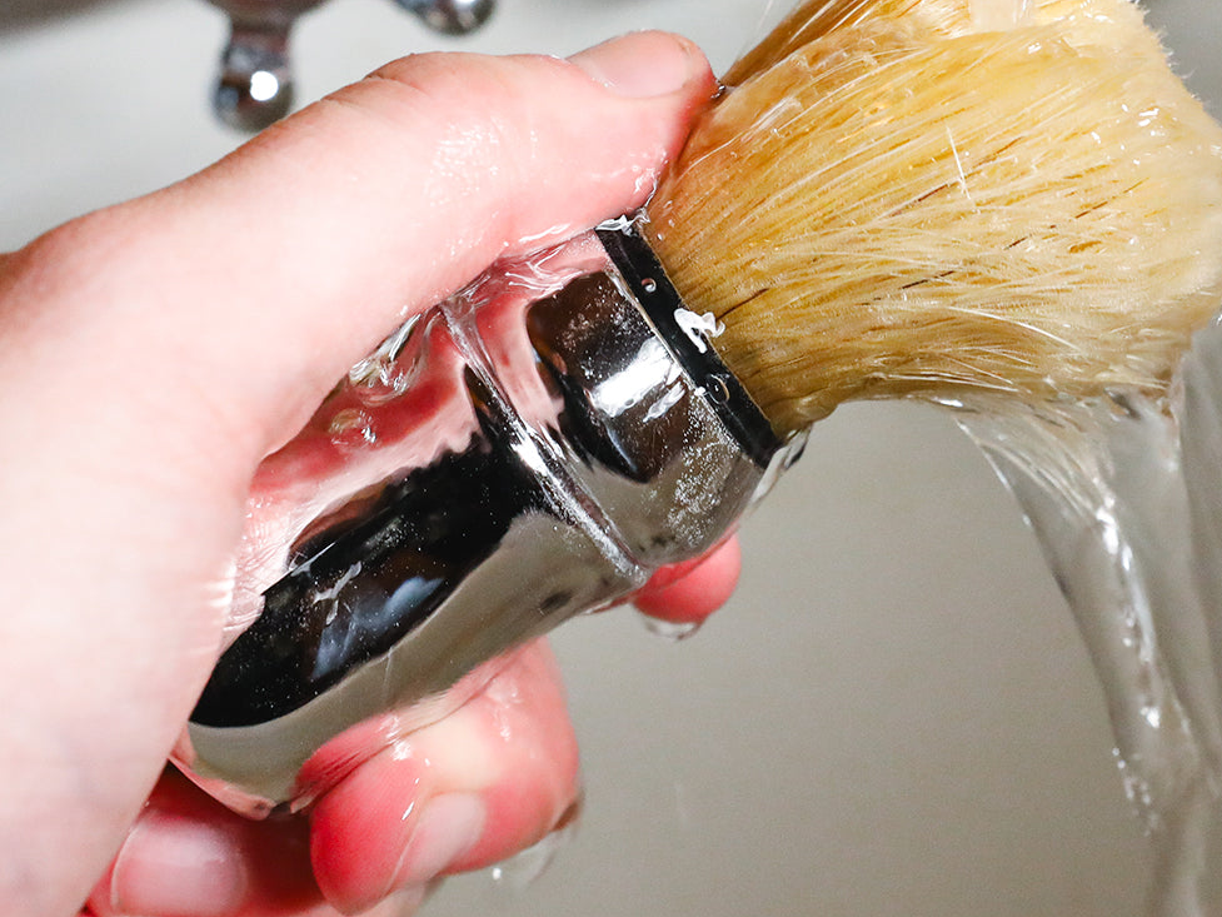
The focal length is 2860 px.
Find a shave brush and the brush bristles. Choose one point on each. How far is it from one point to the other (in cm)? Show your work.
Shave brush: at (732, 334), depth ~ 27.3 cm
Brush bristles: at (952, 197), depth ~ 26.9 cm
Offset across the image ~ 2.5 cm
Depth offset = 27.3 - 26.9 = 0.4 cm
Straight-line distance = sqrt(offset across the image**2 + depth offset**2) = sqrt(2.5**2 + 0.4**2) = 2.5 cm
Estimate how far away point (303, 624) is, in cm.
27.1
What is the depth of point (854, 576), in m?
0.392
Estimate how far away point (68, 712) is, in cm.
25.6
